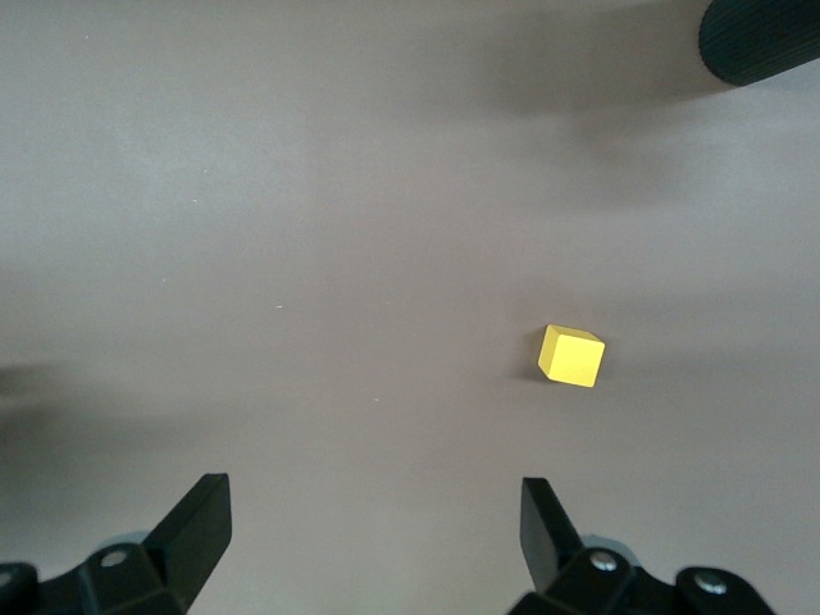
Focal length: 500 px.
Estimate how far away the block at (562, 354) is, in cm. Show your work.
Real size ≈ 6.4 cm
Endpoints: (540, 349), (600, 363)
Size in the image = √((600 - 540)² + (363 - 349)²) = 62 px
Distance from the camera = focal length · real size / size in the image = 500 · 6.4 / 62 = 51.6 cm
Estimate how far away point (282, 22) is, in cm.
49.7
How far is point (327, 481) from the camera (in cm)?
60.1
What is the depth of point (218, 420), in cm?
58.8
